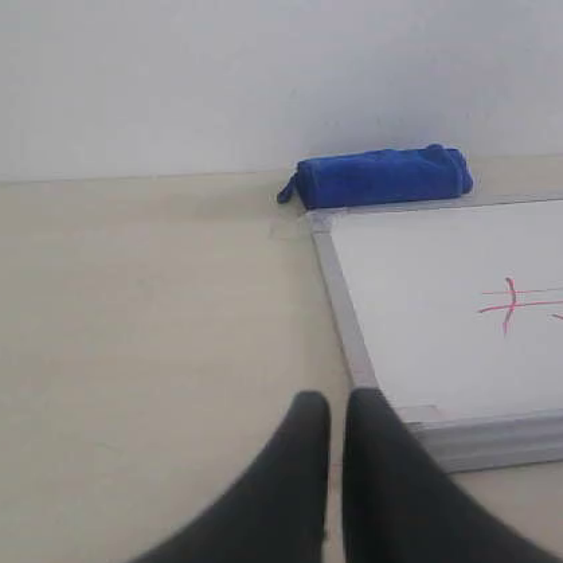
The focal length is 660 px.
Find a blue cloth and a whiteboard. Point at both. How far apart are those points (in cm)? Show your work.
Blue cloth: at (382, 176), depth ≈ 59.1 cm
Whiteboard: at (558, 302), depth ≈ 47.2 cm
Gap in the image plane ≈ 16.2 cm
Depth gap = 59.1 − 47.2 = 11.9 cm
Distance = √(gap in the image plane² + depth gap²) = √(16.2² + 11.9²) = 20.1 cm
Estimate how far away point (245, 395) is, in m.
0.40
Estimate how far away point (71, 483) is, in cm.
34.2
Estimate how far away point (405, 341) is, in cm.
43.5
